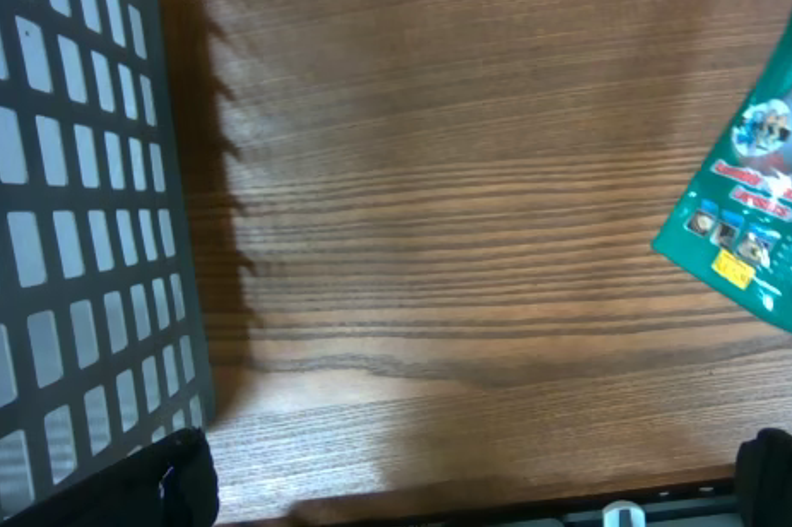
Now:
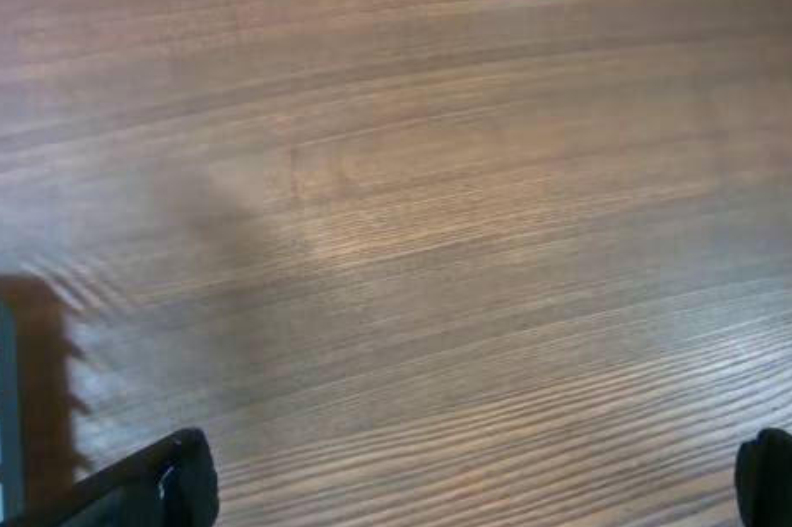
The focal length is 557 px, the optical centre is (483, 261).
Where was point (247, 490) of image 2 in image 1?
[384, 200]
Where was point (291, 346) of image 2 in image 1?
[439, 53]
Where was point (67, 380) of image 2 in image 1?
[210, 61]
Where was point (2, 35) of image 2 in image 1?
out of view
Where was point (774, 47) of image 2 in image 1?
out of view
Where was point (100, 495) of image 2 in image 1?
on the gripper
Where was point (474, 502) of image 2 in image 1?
[618, 253]
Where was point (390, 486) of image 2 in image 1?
[531, 222]
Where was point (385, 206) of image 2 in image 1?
out of view
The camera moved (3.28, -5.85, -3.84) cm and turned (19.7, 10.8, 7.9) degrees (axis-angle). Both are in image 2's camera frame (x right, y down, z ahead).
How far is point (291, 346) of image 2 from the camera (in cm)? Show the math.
Same point in image 1: (439, 53)
Lens distortion: small
Without the rotation = (439, 53) rotated by (-19.7, -10.8, -7.9) degrees = (321, 265)
Disparity in y = 265 - 346 = -81 px
Pixels from centre = 265 - 261 = 4 px
Depth = (focal length × move down - pixels from centre × move ahead) / disparity = (557 × (-5.85) - 4 × (-3.84)) / (-81) = (-3258.45 - (-15.36)) / (-81) = -3243.09 / (-81) = 40.0 cm
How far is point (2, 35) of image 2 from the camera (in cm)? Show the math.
Same point in image 1: out of view, so can't triangulate
Estimated depth ≈ 41.4 cm
